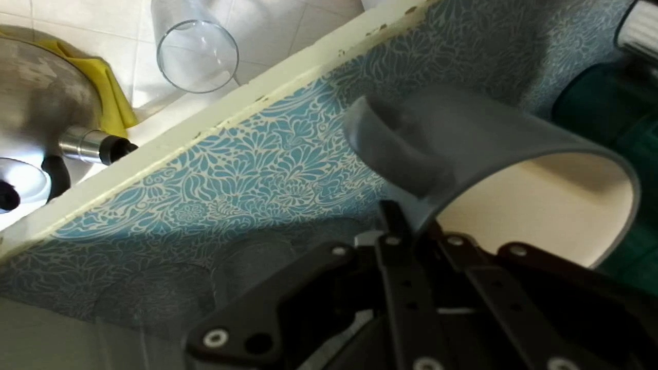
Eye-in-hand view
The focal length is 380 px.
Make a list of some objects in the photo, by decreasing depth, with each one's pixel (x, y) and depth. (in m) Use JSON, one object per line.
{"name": "yellow cloth", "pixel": [117, 114], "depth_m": 0.540}
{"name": "clear drinking glass", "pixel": [195, 54], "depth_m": 0.420}
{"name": "stainless steel kettle", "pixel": [51, 135], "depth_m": 0.415}
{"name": "clear drinking glass", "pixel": [239, 265], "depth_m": 0.277}
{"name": "clear drinking glass", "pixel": [142, 319], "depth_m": 0.271}

